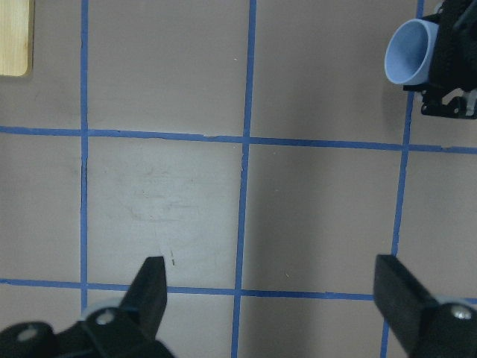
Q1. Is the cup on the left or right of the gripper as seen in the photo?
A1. Hmm, right.

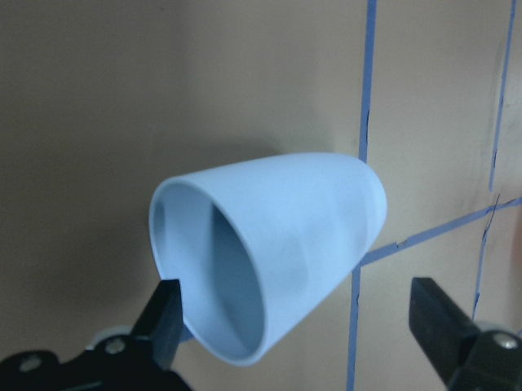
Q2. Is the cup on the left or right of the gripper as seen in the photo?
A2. Hmm, left.

